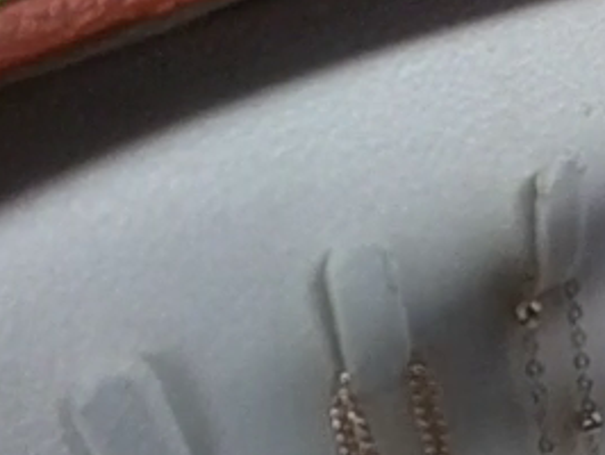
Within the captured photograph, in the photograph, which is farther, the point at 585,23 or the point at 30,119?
the point at 585,23

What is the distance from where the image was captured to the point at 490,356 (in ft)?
0.287

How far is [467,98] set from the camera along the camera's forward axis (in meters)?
0.079

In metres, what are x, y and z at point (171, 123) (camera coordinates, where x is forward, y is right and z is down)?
(0.064, -0.011, -0.009)

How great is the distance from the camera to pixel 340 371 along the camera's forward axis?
7.8 centimetres

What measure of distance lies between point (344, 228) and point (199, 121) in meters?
0.018

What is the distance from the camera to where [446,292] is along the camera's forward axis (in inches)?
3.25

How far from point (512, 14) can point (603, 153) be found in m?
0.023

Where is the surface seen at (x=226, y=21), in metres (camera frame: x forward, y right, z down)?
(0.065, -0.007, -0.017)

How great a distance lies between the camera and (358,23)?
7.1 cm

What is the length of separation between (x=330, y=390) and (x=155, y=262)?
0.076 ft

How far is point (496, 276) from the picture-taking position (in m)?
0.086

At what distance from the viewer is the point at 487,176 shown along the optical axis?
0.082 meters

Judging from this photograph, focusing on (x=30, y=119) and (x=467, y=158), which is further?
(x=467, y=158)

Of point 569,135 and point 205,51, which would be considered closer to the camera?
point 205,51

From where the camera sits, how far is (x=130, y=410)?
67 mm

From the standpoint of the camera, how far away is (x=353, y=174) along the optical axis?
0.243 feet

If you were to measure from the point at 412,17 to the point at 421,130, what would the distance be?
0.011 meters

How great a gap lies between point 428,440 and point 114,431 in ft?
0.119

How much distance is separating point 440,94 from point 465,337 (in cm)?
2.7

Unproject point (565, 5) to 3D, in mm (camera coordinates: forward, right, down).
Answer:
(84, 29, -26)
